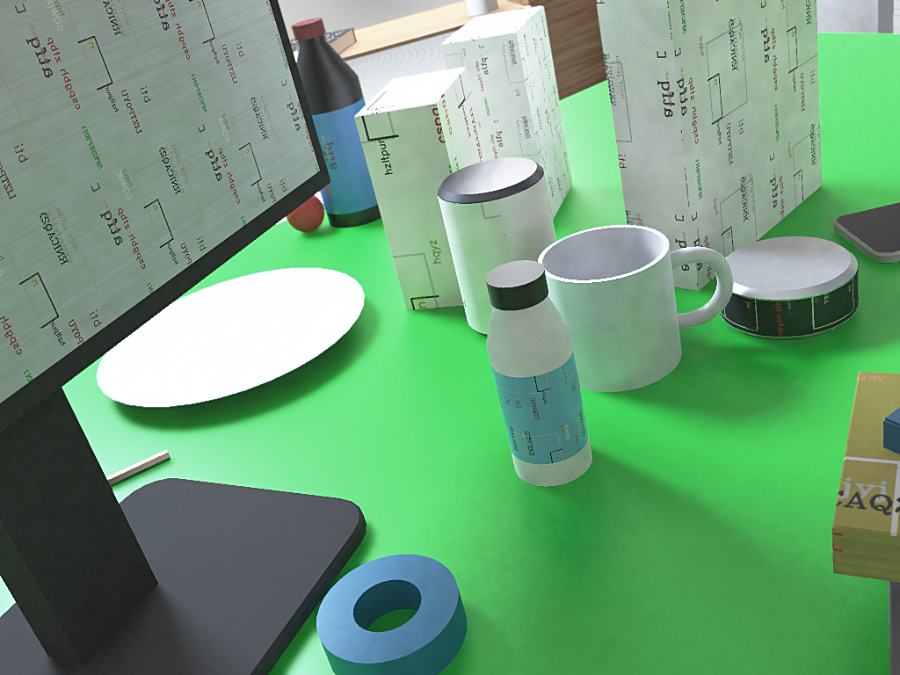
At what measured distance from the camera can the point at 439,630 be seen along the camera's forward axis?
15.67 inches

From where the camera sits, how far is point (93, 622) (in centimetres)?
44.5

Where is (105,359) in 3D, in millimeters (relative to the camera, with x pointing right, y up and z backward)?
(-274, -17, -734)

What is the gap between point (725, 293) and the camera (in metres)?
0.57

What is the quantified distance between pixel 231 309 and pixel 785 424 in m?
0.48

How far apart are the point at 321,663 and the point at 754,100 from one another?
48.1cm

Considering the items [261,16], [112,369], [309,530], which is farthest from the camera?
[112,369]

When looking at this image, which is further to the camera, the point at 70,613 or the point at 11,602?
the point at 11,602

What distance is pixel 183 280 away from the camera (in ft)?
1.57

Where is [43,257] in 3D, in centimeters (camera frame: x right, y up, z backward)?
(-17.8, 3.5, -40.3)

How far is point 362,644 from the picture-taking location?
1.315ft

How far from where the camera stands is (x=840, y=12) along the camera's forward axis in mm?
3057

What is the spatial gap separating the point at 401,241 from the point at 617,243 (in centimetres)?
17.7

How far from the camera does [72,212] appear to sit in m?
0.42

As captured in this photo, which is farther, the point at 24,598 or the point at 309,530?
the point at 309,530

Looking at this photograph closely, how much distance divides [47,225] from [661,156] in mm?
389

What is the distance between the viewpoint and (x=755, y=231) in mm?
694
